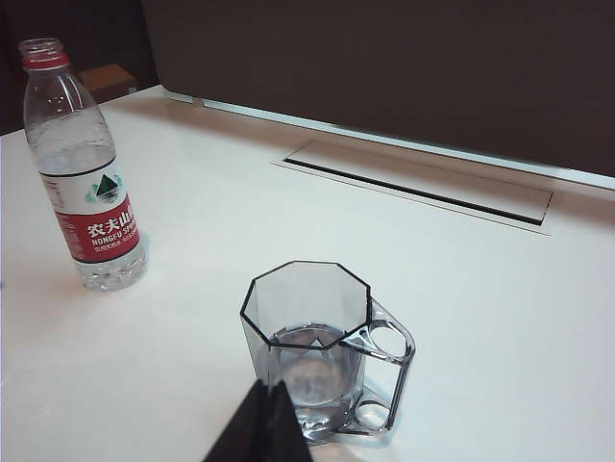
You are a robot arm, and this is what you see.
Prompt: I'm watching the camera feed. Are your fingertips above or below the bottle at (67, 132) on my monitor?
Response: In the image, the fingertips are below the bottle at (67, 132).

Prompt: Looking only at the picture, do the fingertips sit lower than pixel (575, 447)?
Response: No.

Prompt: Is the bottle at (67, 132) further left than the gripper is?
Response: yes

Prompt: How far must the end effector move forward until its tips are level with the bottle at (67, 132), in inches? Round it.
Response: About 11 in, forward only.

